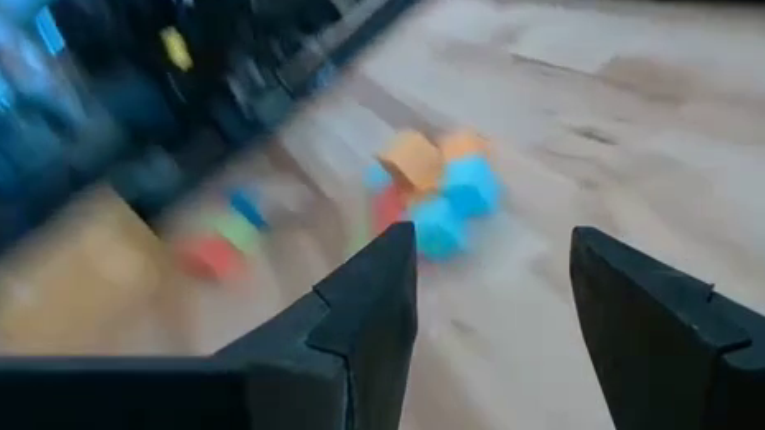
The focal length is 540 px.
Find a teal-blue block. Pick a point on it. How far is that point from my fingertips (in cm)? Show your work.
Where the fingertips would meet: at (498, 246), depth: about 10.9 cm
Teal-blue block: at (472, 183), depth: about 36.5 cm
Forward = object depth - fingertip depth = 36.5 - 10.9 = 25.6 cm
Right of the fingertips: about 0.8 cm
Down from the fingertips: about 0.1 cm
Total distance = sqrt(forward^2 + right^2 + down^2) = sqrt(25.6^2 + 0.8^2 + 0.1^2) = 25.6 cm
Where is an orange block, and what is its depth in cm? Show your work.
Position in the image: (410, 158)
Edge pixels: (397, 183), (431, 145)
Size in pixels = sqrt((431 - 397)^2 + (183 - 145)^2) = 51 px
True size: about 3.7 cm
Distance = focal length * true size / size in pixels = 540 * 3.7 / 51 = 39.2 cm
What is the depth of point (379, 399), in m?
0.076
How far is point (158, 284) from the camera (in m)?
0.603
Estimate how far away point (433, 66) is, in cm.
60.5
